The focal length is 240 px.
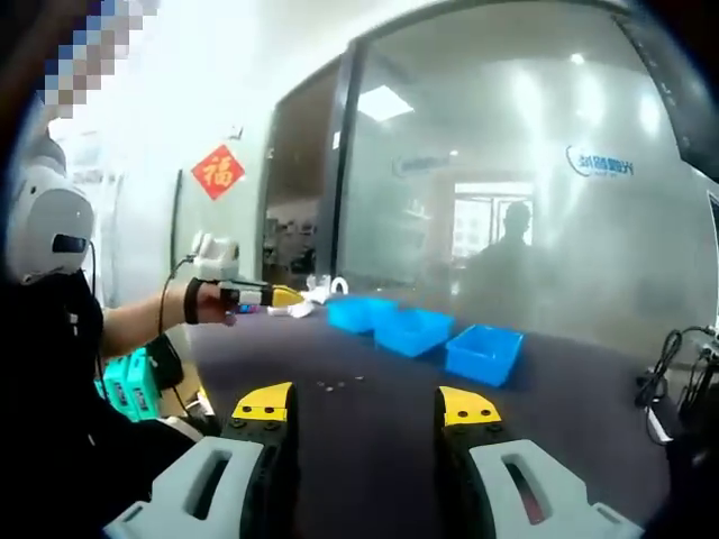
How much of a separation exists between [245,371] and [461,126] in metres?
0.907

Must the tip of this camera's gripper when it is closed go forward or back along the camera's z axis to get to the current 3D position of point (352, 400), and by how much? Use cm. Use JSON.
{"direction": "forward", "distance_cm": 16.7}

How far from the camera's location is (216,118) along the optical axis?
125.8cm

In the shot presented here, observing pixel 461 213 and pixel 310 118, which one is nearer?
pixel 461 213

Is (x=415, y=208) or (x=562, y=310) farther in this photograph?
(x=415, y=208)

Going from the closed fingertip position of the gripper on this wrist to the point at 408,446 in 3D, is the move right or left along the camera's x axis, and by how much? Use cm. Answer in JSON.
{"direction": "right", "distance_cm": 2.9}

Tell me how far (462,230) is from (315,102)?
1.338m

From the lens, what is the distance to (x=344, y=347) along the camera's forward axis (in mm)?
468

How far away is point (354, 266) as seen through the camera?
41.63 inches

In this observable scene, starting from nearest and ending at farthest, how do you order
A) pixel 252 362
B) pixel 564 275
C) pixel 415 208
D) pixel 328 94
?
pixel 252 362
pixel 564 275
pixel 415 208
pixel 328 94

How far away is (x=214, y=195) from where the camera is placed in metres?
1.416

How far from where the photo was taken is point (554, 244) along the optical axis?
1.687ft

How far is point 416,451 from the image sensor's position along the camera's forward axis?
200 millimetres

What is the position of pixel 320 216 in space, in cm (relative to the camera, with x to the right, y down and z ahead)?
(-24.2, -29.2, 110.6)

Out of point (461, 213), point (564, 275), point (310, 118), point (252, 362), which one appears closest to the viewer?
point (252, 362)

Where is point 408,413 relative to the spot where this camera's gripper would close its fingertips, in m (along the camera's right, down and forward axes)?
(0.037, 0.122, 0.140)

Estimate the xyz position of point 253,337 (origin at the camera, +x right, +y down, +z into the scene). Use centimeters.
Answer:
(-25.7, 13.3, 46.4)

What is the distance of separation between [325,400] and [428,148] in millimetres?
829

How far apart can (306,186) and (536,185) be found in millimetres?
1239

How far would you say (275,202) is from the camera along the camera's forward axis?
162.2 centimetres

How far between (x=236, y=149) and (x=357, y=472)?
201.7 centimetres

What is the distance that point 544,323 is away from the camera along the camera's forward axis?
0.547 meters

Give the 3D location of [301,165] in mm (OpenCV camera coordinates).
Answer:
(-447, -718, 1374)

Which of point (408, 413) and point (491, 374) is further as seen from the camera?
point (491, 374)

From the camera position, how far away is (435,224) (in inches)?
30.44

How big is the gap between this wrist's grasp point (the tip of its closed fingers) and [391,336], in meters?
0.354

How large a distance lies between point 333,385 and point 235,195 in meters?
1.736
